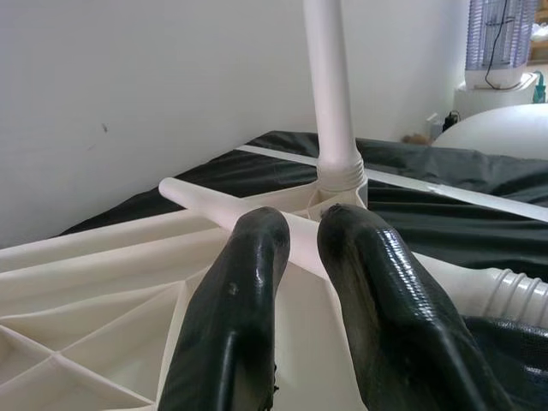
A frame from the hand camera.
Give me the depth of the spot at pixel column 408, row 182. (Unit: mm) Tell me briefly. 448 mm or so.
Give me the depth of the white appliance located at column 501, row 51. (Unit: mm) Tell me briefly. 1146 mm or so.
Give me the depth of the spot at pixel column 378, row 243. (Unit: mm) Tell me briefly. 69 mm or so.
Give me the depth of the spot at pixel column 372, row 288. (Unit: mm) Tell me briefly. 64 mm or so.
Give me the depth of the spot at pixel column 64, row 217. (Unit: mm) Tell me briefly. 501 mm or so.
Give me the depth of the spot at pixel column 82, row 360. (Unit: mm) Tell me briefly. 241 mm or so.
